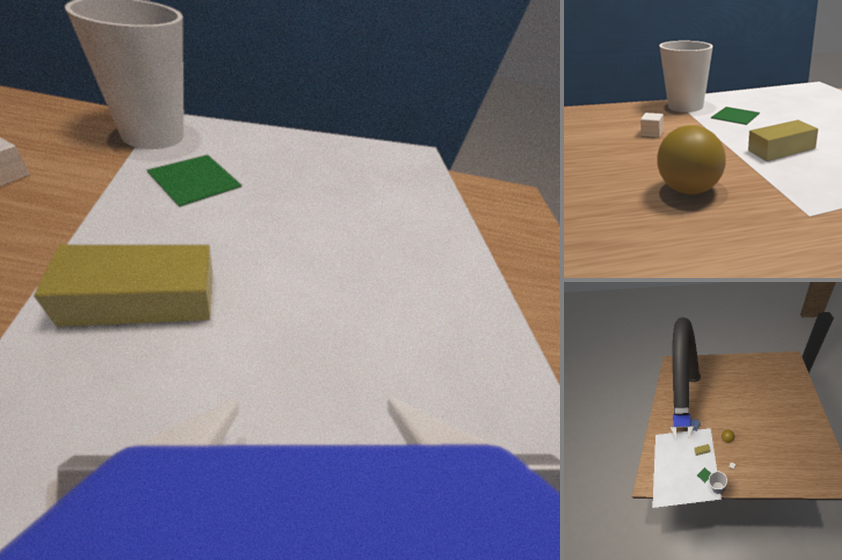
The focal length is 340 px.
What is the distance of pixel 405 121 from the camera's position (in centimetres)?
57.9

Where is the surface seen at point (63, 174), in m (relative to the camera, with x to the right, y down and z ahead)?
(-0.167, -0.082, 0.286)

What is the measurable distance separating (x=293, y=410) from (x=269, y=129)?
0.981ft

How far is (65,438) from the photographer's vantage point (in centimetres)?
15.7

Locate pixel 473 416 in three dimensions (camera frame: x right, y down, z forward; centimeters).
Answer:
(10.1, 7.1, 16.8)

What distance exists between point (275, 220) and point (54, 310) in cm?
15.0

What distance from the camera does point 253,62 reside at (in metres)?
0.566

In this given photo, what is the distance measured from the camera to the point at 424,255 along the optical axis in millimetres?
250

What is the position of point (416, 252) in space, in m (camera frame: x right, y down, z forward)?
(0.105, -0.021, 0.252)

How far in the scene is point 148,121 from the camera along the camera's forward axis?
299 millimetres

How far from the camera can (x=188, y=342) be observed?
19.0cm

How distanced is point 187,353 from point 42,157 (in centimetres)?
23.0

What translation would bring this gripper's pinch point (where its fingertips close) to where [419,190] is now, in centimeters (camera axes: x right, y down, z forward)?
(11.8, -13.5, 17.3)

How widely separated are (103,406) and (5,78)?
2.577 feet

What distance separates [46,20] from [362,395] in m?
0.755

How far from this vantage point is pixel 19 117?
34.0cm

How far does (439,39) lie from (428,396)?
0.546m

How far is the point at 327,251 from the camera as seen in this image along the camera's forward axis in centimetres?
24.6

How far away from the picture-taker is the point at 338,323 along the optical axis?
0.668ft
